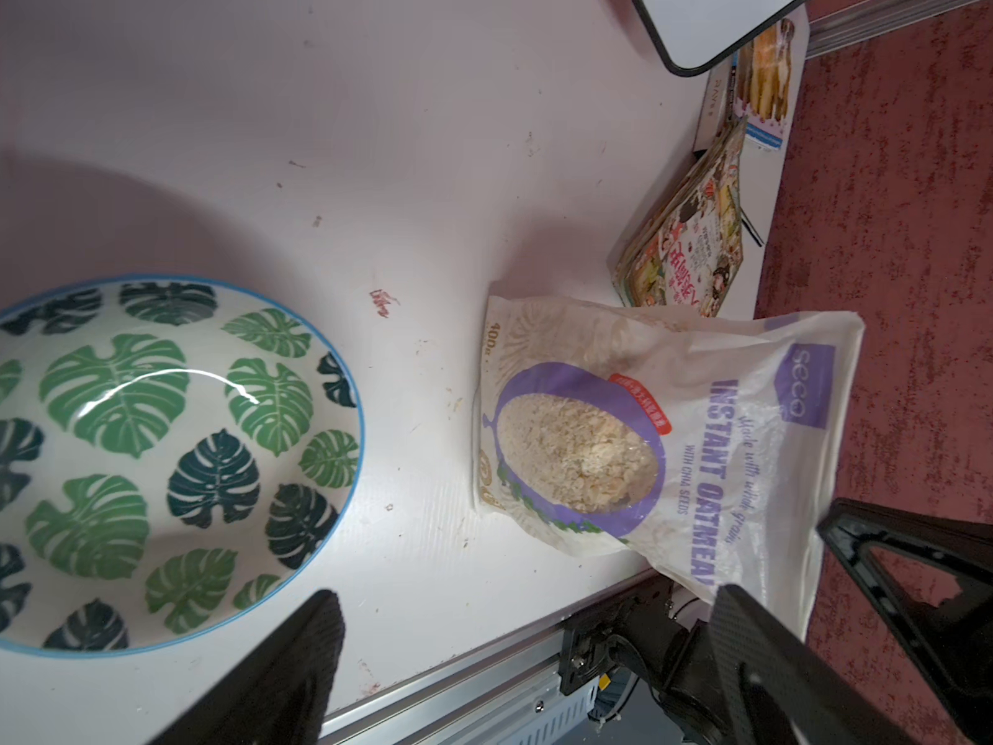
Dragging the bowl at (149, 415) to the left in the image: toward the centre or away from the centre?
Away from the centre
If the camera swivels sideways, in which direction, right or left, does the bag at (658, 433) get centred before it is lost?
Right
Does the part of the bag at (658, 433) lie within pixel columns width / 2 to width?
Yes
